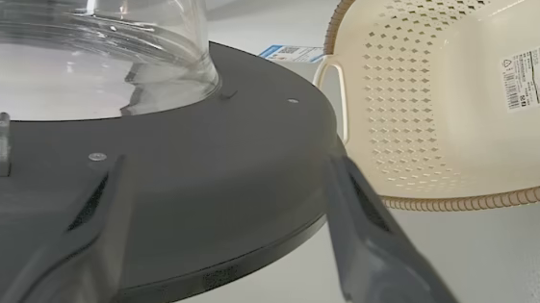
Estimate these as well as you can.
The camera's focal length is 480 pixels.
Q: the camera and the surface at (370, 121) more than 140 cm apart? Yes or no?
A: No.
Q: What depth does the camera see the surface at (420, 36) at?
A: It's roughly 58.1 cm from the lens.
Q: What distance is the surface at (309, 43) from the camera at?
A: Roughly 69.0 cm.
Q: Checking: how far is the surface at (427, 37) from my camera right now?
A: Looks like 58.4 cm.
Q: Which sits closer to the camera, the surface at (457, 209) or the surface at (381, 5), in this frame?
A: Should be the surface at (457, 209).
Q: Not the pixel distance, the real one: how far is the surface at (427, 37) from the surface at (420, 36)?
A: Best guess: 1.1 cm.
